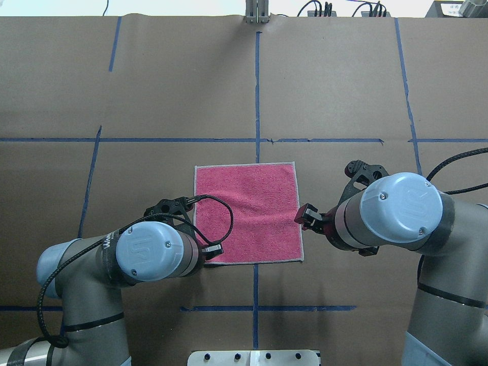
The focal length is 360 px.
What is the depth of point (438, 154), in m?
0.891
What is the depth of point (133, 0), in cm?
119.4
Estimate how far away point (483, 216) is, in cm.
40.8
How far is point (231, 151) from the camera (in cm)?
88.8
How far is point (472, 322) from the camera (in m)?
0.395
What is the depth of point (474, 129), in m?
0.912
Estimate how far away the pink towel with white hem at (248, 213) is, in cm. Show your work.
Edge pixels: (246, 163), (249, 263)
Real span ≈ 24.0 cm
Span in the image = √((249 − 246)² + (263 − 163)²) = 100 px
Distance = focal length × real span / span in the image = 360 × 24.0 / 100 = 86.4 cm
